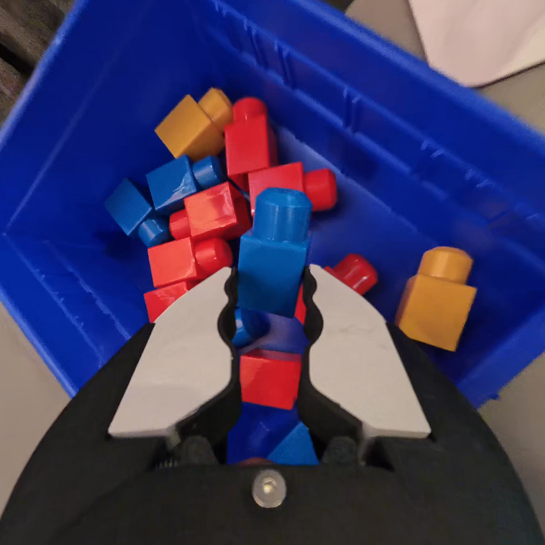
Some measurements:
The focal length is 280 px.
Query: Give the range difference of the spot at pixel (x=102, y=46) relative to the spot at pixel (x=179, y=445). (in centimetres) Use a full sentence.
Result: In this image, the spot at pixel (x=102, y=46) is behind the spot at pixel (x=179, y=445) by roughly 11.6 centimeters.
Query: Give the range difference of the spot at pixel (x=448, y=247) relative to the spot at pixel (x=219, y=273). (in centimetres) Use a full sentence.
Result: In this image, the spot at pixel (x=448, y=247) is behind the spot at pixel (x=219, y=273) by roughly 4.9 centimeters.
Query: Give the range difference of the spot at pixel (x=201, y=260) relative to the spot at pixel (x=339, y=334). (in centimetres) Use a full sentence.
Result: In this image, the spot at pixel (x=201, y=260) is behind the spot at pixel (x=339, y=334) by roughly 12.2 centimeters.
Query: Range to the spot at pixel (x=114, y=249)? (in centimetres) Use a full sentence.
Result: The depth of the spot at pixel (x=114, y=249) is 26.5 centimeters.
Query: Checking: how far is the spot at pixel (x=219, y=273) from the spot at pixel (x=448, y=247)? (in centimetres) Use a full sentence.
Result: Going straight from the spot at pixel (x=219, y=273) to the spot at pixel (x=448, y=247) covers 13.8 centimeters.
